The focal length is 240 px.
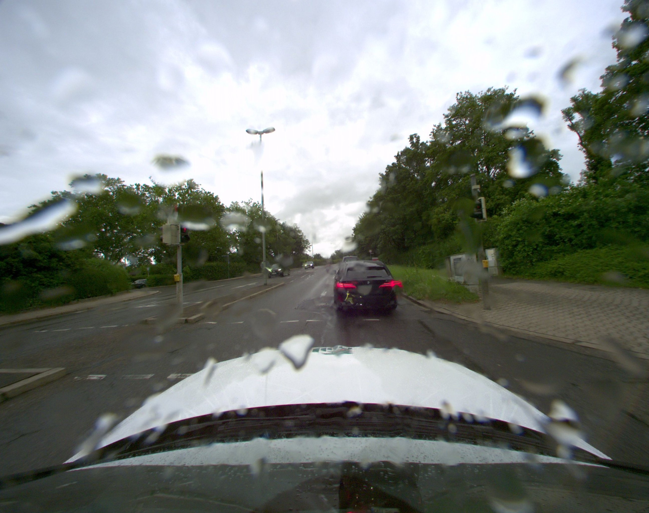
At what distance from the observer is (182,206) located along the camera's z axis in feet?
102

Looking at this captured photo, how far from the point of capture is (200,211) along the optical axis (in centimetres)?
3003

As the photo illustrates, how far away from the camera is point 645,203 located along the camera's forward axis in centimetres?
882

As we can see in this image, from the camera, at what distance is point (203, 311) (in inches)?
288

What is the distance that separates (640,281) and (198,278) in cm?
3796

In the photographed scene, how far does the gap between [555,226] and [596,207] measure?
137 cm

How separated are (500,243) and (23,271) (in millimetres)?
22686

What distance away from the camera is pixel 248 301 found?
980cm

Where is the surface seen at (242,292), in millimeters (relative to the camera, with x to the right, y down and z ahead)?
(-4226, 1818, 11917)

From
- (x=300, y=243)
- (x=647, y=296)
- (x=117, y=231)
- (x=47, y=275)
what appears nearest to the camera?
(x=647, y=296)

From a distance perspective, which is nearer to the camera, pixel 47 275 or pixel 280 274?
pixel 47 275

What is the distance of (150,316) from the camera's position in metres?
7.78

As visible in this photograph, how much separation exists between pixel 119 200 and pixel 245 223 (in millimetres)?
17543

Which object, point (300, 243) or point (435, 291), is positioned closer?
point (435, 291)

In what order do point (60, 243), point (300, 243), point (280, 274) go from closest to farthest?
point (60, 243)
point (280, 274)
point (300, 243)

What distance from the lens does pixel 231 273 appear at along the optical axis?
35.4 metres

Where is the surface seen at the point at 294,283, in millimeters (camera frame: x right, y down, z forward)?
(-2339, 1906, 16557)

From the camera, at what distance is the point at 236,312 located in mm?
7726

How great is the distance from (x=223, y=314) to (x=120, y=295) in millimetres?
13542

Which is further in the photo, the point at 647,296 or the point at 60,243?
the point at 60,243

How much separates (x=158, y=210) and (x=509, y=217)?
35019 millimetres

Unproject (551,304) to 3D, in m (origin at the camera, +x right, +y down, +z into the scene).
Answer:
(5.77, 1.25, 6.29)

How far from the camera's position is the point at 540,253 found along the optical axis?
1076cm
